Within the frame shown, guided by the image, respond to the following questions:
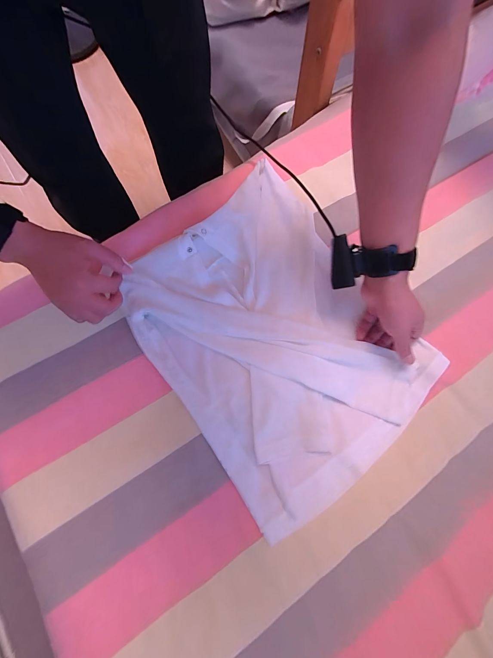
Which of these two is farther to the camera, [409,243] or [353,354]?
[353,354]

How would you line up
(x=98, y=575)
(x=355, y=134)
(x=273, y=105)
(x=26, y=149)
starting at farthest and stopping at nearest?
(x=273, y=105), (x=26, y=149), (x=98, y=575), (x=355, y=134)

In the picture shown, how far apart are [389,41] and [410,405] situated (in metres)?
0.420

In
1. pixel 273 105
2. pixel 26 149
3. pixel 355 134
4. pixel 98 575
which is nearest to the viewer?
pixel 355 134

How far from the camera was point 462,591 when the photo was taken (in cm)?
35.8

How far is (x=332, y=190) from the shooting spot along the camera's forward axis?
0.524 metres

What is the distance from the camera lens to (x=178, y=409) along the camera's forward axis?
0.414 m

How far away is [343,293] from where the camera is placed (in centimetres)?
47.7

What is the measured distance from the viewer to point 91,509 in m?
0.365

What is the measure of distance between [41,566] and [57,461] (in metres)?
0.119

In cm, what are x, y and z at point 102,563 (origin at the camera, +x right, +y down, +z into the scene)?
(-18.0, 29.2, 34.3)

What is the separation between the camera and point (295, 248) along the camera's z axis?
493 mm

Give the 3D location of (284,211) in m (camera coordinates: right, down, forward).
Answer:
(0.069, -0.216, 0.506)

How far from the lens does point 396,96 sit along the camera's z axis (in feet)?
0.816

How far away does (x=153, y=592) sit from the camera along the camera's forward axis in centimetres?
34.5

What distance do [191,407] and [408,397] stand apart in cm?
33.0

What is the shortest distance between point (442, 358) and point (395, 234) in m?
0.230

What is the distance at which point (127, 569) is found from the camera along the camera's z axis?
346 millimetres

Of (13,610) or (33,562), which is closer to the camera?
(33,562)

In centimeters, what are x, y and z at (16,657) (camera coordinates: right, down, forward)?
(-35.6, 50.9, 42.7)

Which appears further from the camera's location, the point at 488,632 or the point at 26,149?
the point at 26,149

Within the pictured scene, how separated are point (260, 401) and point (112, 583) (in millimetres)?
286

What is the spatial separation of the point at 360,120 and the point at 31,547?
0.631 m
